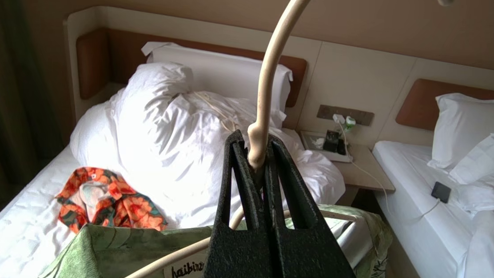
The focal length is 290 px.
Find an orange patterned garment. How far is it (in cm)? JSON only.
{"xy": [99, 201], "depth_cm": 90.8}
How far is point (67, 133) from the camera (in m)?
1.952
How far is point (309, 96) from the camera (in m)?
1.725
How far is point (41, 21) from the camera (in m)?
1.620
